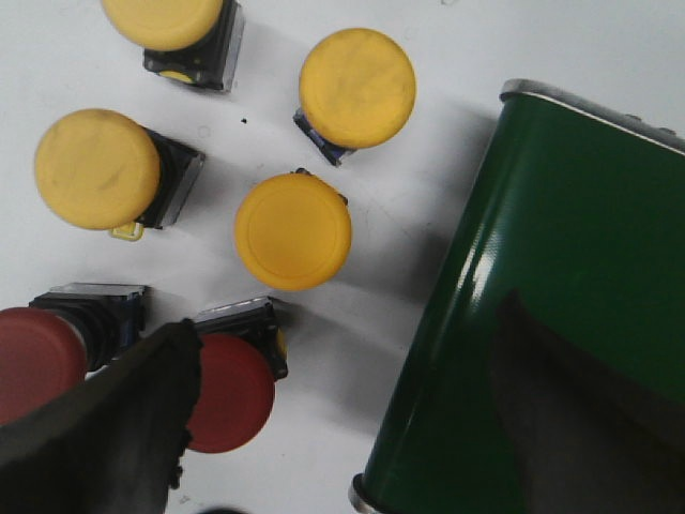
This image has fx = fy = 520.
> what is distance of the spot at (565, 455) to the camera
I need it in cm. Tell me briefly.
The spot at (565, 455) sits 9.1 cm from the camera.
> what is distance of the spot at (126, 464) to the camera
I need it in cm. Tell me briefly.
The spot at (126, 464) sits 9.0 cm from the camera.
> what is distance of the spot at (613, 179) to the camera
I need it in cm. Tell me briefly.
The spot at (613, 179) sits 18.2 cm from the camera.
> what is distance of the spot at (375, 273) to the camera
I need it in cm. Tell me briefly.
The spot at (375, 273) sits 24.7 cm from the camera.
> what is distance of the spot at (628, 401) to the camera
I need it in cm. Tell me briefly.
The spot at (628, 401) sits 7.9 cm from the camera.
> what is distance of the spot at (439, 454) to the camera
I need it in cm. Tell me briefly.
The spot at (439, 454) sits 18.3 cm from the camera.
